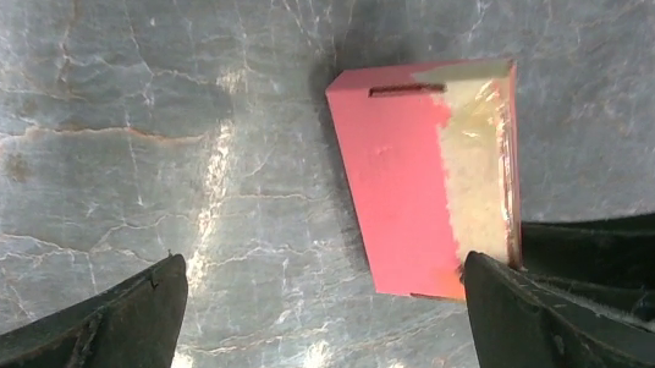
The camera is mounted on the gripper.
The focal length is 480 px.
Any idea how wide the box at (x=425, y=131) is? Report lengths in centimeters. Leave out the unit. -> 8.0
